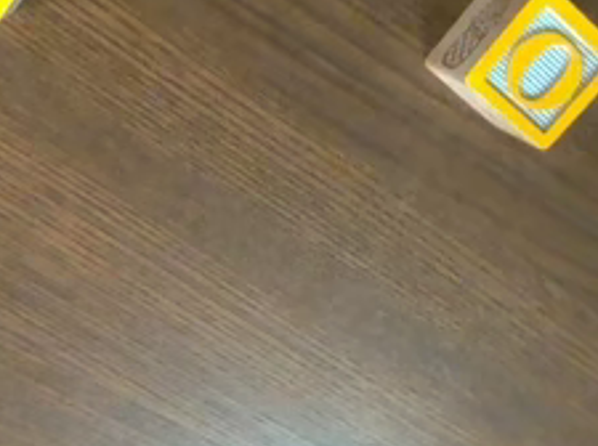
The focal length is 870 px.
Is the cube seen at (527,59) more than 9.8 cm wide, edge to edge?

no

